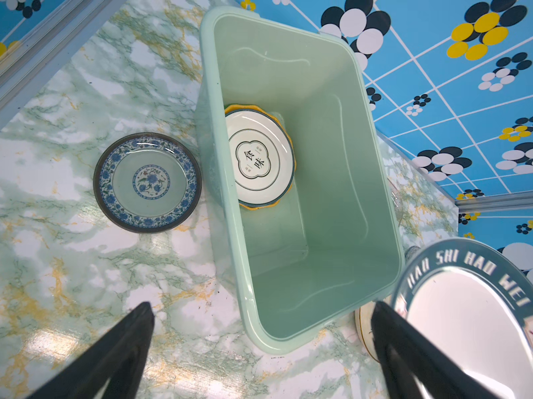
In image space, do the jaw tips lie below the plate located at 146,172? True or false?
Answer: True
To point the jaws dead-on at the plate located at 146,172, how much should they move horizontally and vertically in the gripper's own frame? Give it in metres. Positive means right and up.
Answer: [-0.183, -0.056]
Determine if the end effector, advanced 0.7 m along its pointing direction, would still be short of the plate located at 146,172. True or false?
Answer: False
